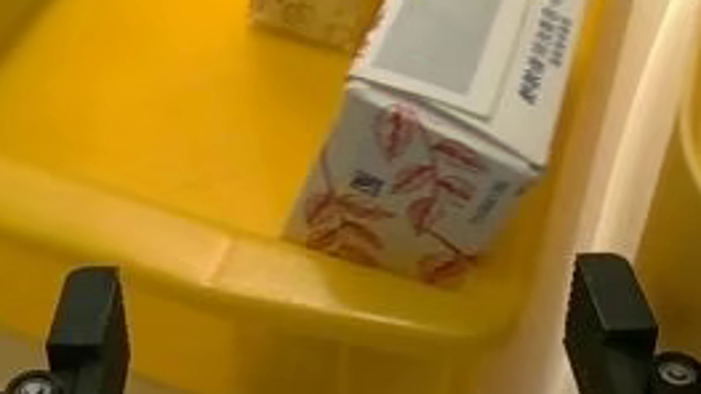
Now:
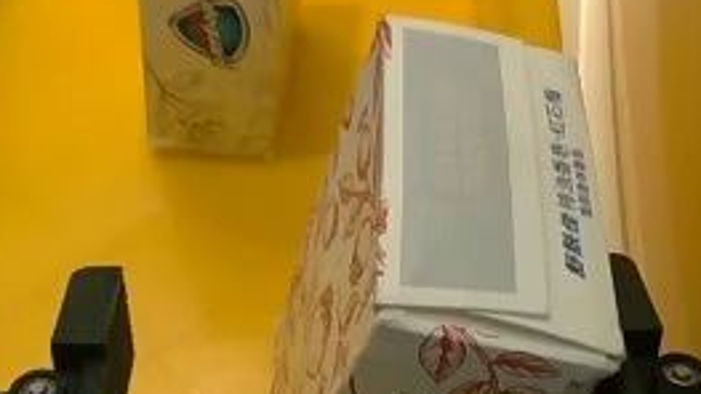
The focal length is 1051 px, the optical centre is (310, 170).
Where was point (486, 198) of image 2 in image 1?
[469, 27]
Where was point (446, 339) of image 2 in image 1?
[398, 116]
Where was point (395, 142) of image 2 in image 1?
out of view
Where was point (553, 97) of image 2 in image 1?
out of view
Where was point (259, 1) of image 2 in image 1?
out of view
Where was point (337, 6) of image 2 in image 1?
out of view
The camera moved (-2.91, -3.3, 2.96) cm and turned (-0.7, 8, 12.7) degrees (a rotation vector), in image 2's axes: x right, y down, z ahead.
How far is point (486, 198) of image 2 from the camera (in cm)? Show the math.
In image 1: (469, 27)
Lens distortion: small
Corrected for the turn = (469, 27) rotated by (0.7, -8, -12.7) degrees = (286, 0)
Parallax in x = 286 - 486 = -200 px
Pixels from centre = 286 - 310 = -24 px
Depth = (focal length × move right - pixels from centre × move ahead) / parallax = (1051 × (-2.91) - (-24) × 2.96) / (-200) = (-3058.41 - (-71.04)) / (-200) = -2987.37 / (-200) = 14.9 cm
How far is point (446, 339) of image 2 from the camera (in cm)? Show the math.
In image 1: (398, 116)
Lens distortion: small
Corrected for the turn = (398, 116) rotated by (0.7, -8, -12.7) degrees = (237, 101)
Parallax in y = 101 - 339 = -238 px
Pixels from centre = 101 - 170 = -69 px
Depth = (focal length × move down - pixels from centre × move ahead) / parallax = (1051 × (-3.3) - (-69) × 2.96) / (-238) = (-3468.3 - (-204.24)) / (-238) = -3264.06 / (-238) = 13.7 cm
